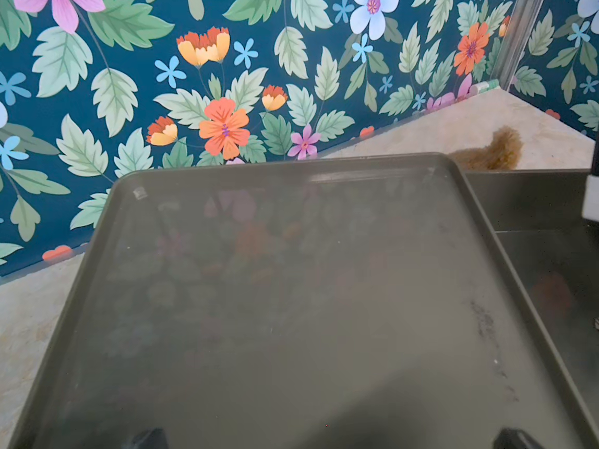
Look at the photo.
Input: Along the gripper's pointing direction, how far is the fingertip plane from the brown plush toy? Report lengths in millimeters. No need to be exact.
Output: 264
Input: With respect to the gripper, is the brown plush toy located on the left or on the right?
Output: right
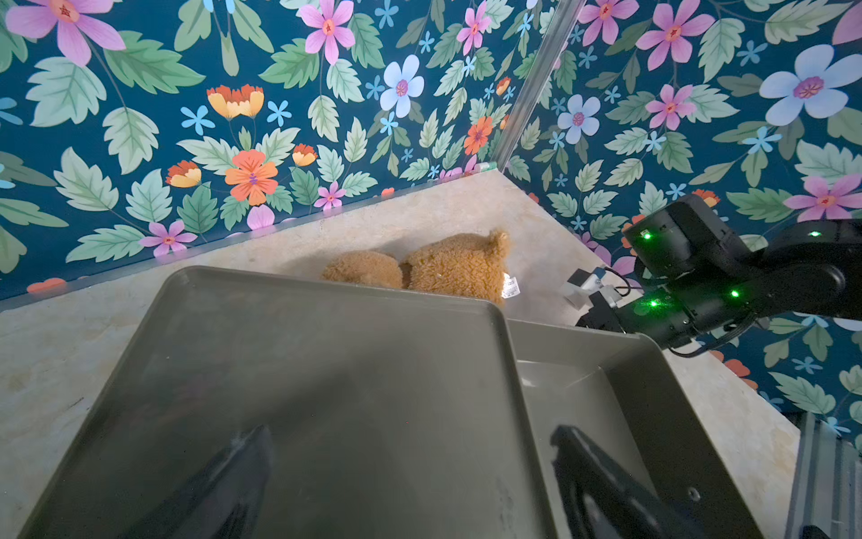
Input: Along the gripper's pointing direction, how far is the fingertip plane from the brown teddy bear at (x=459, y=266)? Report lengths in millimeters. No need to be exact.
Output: 248
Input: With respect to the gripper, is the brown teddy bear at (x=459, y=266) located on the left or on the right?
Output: right
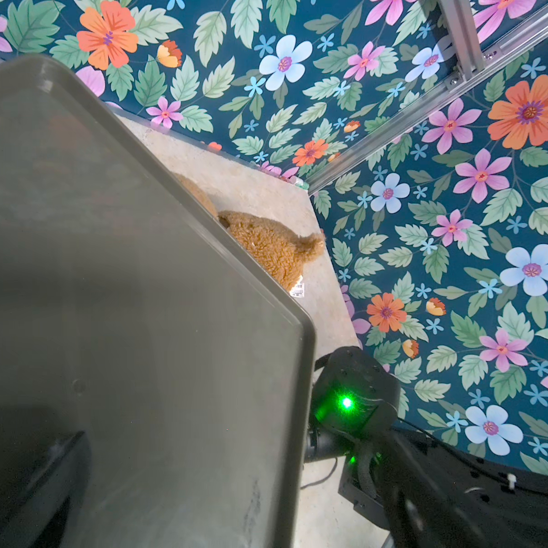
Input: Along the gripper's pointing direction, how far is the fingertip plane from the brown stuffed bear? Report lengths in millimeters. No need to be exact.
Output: 287
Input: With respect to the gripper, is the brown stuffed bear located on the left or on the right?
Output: right
